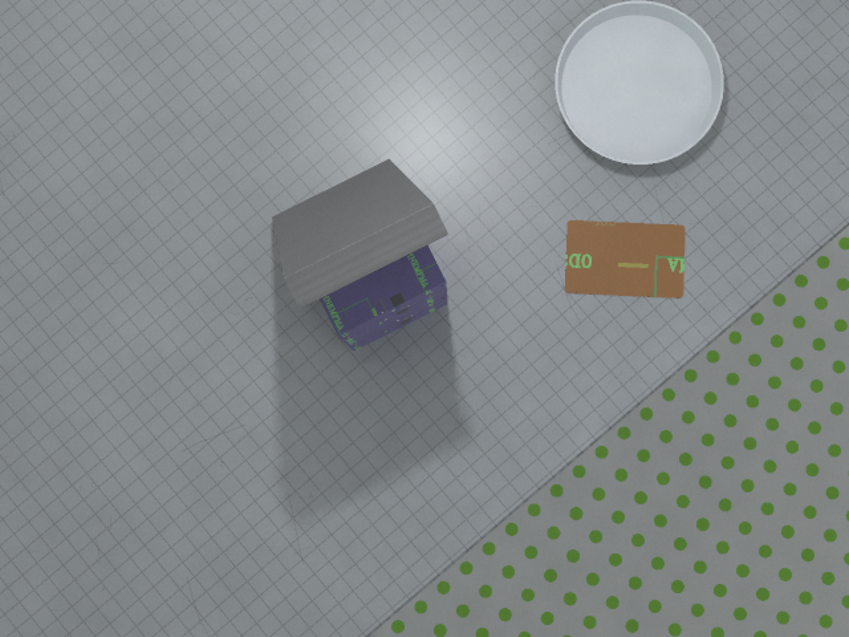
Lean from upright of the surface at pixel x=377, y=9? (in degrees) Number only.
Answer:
90
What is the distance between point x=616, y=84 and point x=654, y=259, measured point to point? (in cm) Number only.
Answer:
13.3
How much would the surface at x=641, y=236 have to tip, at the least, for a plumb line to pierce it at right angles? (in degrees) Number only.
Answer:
0
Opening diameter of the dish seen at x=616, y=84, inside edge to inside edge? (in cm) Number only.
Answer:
11.8
